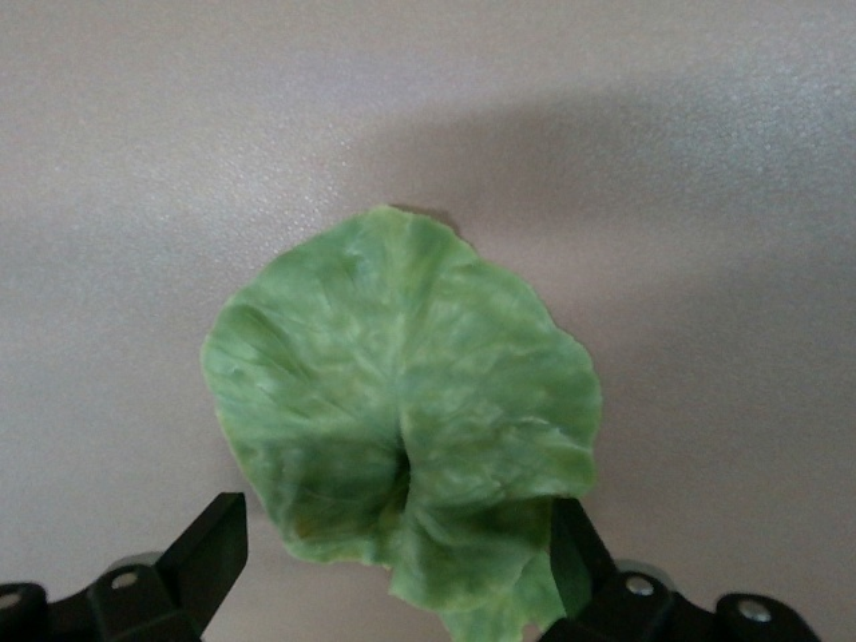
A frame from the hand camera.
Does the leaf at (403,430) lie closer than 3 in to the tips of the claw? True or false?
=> true
